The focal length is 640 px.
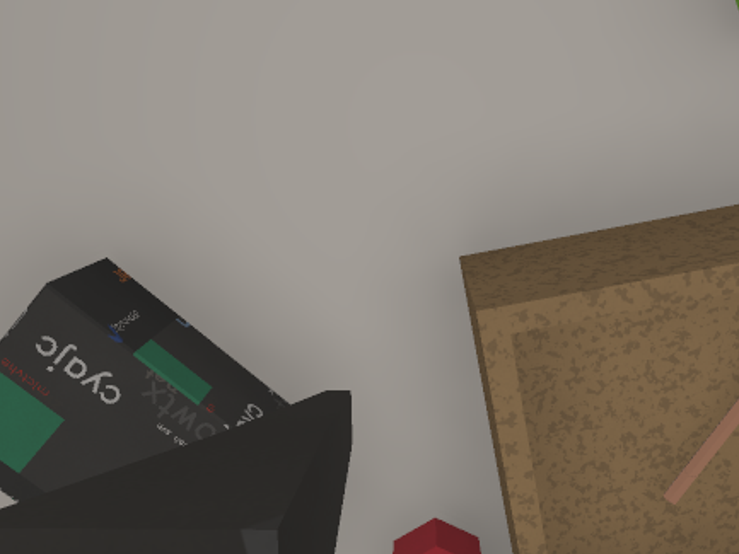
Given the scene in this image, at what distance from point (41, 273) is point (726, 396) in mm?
240

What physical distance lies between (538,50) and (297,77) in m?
0.076

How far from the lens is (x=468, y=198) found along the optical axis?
0.209 metres

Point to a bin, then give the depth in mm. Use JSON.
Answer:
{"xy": [700, 360], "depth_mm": 212}

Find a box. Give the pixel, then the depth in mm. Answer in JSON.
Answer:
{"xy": [93, 387], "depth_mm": 193}

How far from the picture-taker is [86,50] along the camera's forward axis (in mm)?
207

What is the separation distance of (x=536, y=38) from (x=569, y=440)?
13.8 cm

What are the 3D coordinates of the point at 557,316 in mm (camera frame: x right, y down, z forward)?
(45, 9, 149)

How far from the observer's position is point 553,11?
7.60 inches

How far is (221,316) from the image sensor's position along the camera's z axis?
22.4cm

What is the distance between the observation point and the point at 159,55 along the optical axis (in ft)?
0.675

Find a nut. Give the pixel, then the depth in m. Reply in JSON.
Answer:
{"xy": [437, 551], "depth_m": 0.221}

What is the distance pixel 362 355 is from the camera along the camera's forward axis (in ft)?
0.735

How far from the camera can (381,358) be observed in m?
0.224

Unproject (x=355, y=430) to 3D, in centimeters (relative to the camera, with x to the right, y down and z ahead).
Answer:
(-0.5, 5.5, 23.1)

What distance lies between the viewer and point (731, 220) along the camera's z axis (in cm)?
18.2
